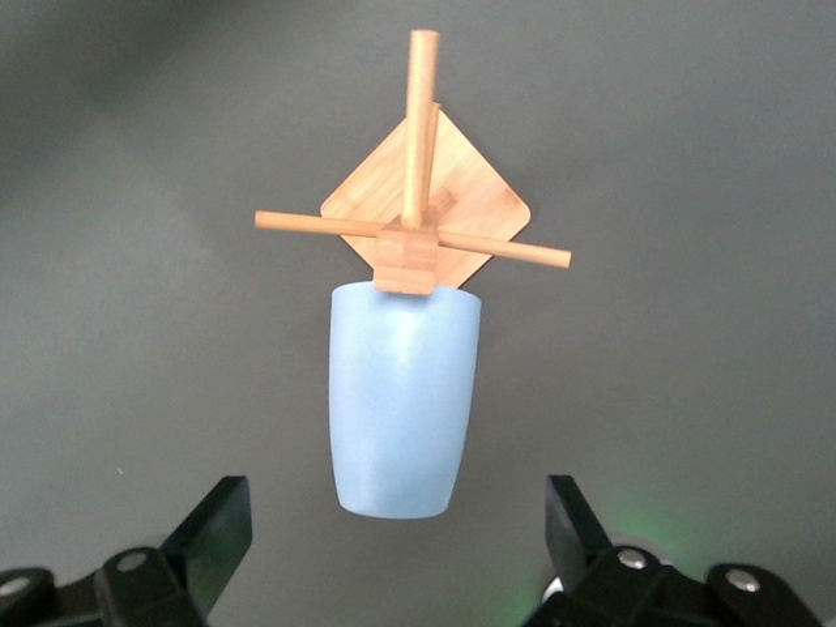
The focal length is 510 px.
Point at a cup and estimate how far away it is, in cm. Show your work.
Pixel: (401, 372)
Opposite edges: (329, 397), (469, 405)
Size in the image = √((469 - 329)² + (405 - 397)²) = 140 px
Actual size ≈ 6.7 cm
Distance from the camera = focal length · actual size / size in the image = 510 · 6.7 / 140 = 24.4 cm
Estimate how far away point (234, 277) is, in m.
0.555
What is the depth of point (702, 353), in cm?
56.7
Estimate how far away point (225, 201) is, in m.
0.536
